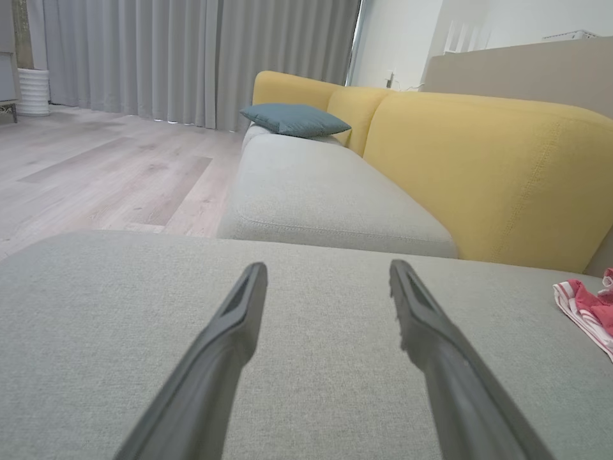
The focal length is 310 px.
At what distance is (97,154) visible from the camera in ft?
6.454

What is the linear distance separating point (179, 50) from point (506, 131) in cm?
348.2

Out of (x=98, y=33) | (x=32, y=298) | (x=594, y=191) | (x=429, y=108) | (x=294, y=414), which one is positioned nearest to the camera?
(x=294, y=414)

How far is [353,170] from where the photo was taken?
109.7cm

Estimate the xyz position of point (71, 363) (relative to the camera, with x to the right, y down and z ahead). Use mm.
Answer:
(-178, 101, 236)

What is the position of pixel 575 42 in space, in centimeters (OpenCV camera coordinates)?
(78.6, -55.2, 85.0)

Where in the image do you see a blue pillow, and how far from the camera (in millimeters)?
(294,119), 1666 millimeters

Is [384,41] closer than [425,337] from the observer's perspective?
No

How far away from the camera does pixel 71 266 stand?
356 mm

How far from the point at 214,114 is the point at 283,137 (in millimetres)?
2366

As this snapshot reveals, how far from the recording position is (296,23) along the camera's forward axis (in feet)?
10.795

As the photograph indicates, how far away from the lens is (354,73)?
329.3 centimetres

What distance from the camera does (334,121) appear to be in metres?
1.800

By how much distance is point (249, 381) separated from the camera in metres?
0.239

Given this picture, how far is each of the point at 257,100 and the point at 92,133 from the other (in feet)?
4.281

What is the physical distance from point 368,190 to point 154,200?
1045 millimetres

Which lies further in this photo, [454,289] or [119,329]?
[454,289]

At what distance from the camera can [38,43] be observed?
9.837 feet
